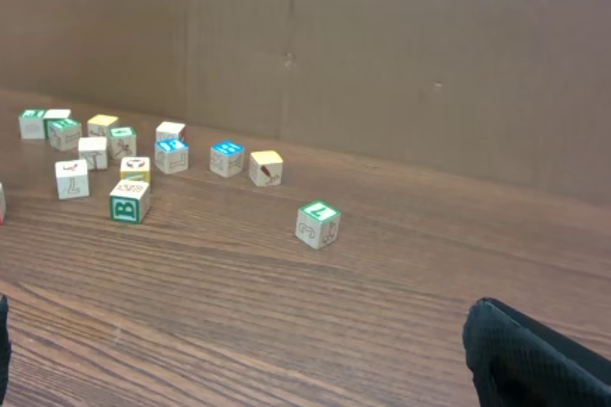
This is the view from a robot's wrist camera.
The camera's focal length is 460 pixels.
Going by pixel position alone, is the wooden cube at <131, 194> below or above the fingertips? Above.
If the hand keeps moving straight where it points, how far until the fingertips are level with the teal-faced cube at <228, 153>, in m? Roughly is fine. Approx. 0.41 meters.
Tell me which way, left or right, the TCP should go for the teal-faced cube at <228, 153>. Left.
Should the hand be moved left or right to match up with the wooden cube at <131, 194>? Left.
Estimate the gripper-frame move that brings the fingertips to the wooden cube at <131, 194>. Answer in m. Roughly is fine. Left 0.11 meters, then down 0.15 meters, then forward 0.31 meters.
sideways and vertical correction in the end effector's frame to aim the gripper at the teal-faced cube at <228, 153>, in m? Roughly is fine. Left 0.03 meters, then down 0.15 meters.
